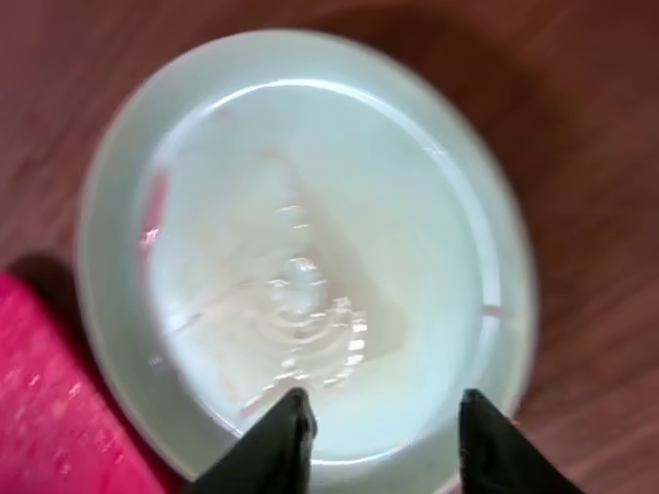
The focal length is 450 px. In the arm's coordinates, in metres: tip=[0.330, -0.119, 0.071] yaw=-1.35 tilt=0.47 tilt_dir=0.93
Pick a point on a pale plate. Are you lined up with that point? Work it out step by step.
Pale plate: pixel (402, 180)
Where the gripper would land: (449, 322)
Gap right in the picture ≈ -0.018 m
Gap up in the picture ≈ 0.054 m
Picture right, in the arm's axes = (cos(yaw), sin(yaw)) = (cos(-1.35), sin(-1.35)) = (0.219, -0.976)
Picture up, in the arm's axes = (-sin(yaw), cos(yaw)) = (0.976, 0.219)
Move = gap right × picture right + gap up × picture up = -0.018 × (0.219, -0.976) + 0.054 × (0.976, 0.219) = (0.049, 0.029) m
New position = tip + move = (0.330, -0.119) + (0.049, 0.029) = (0.379, -0.090) m
Length of the move = √(0.049² + 0.029²) = 0.057 m
Lined up (within 0.02 m)? 0.057 ≥ 0.02, so no
